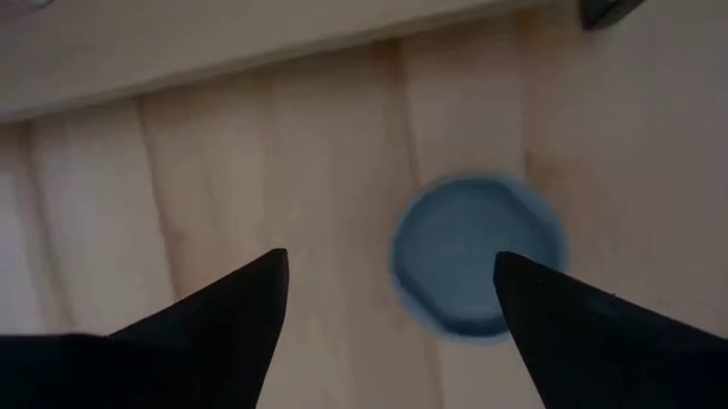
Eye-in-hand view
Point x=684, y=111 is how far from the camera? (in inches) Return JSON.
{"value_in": 6.1}

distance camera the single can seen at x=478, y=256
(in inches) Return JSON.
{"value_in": 5.9}

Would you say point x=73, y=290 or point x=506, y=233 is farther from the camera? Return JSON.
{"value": "point x=73, y=290"}

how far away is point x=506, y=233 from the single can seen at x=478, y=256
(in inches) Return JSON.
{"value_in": 0.6}

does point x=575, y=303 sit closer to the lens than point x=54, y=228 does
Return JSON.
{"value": true}

